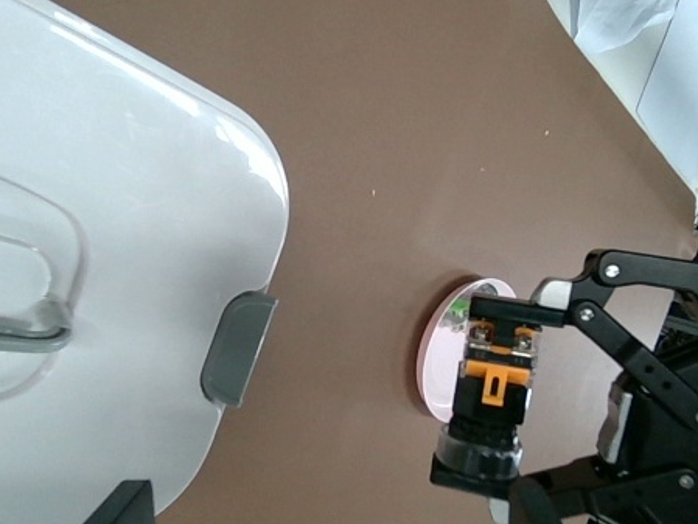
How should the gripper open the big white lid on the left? Release the grey clips first
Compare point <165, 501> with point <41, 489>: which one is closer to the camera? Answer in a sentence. That's point <41, 489>.
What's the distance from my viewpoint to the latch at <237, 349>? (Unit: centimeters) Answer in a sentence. It's 32.7 cm away.
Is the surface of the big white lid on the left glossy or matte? Glossy
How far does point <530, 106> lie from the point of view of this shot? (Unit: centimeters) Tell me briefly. About 70.7 cm from the camera.
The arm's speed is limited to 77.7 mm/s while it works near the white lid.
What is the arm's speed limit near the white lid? 77.7 mm/s
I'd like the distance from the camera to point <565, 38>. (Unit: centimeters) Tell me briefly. Roughly 72.2 cm from the viewpoint.
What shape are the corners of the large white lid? Rounded
